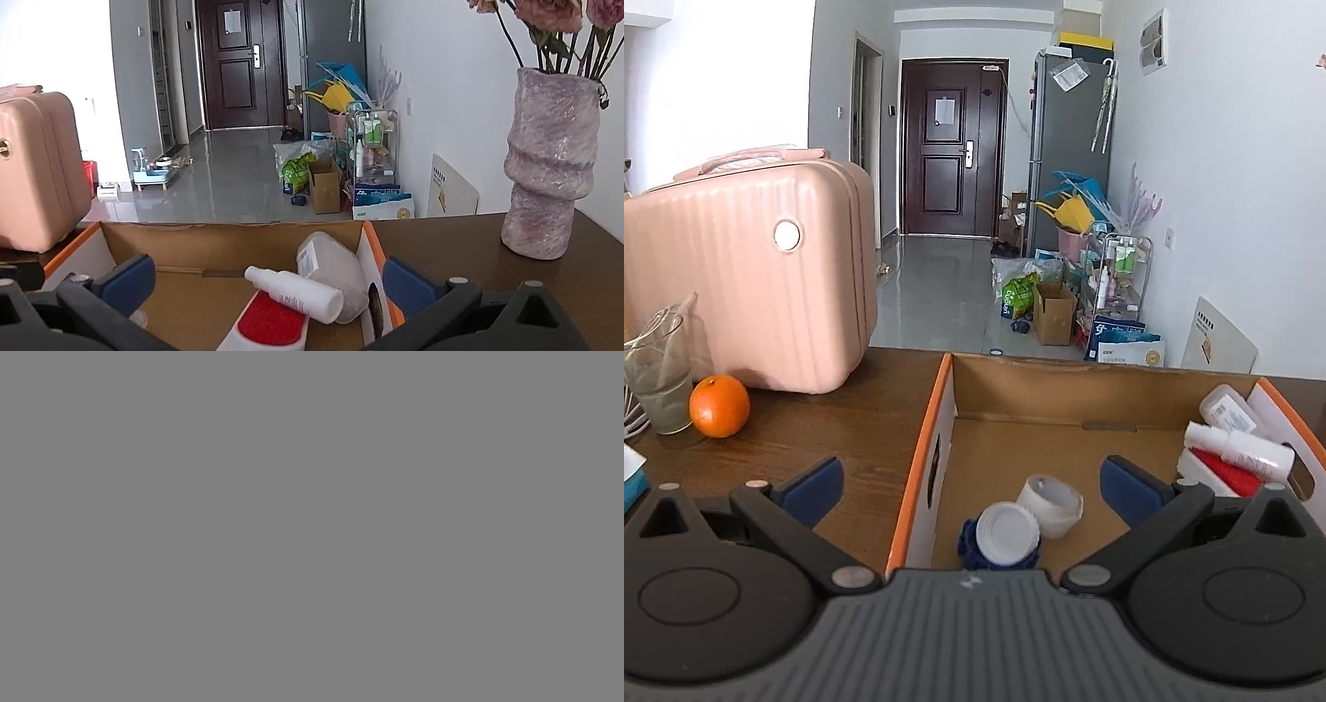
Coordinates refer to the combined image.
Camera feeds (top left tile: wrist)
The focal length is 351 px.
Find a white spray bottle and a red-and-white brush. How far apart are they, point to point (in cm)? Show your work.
White spray bottle: pixel (295, 292), depth ≈ 26.8 cm
Red-and-white brush: pixel (269, 325), depth ≈ 24.6 cm
Gap in the image plane ≈ 2.7 cm
Depth gap = 26.8 − 24.6 = 2.2 cm
Distance = √(gap in the image plane² + depth gap²) = √(2.7² + 2.2²) = 3.5 cm
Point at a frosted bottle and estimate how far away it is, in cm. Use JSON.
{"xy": [330, 273], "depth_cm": 30.0}
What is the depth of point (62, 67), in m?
2.46
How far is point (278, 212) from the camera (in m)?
2.34
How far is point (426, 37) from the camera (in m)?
1.31
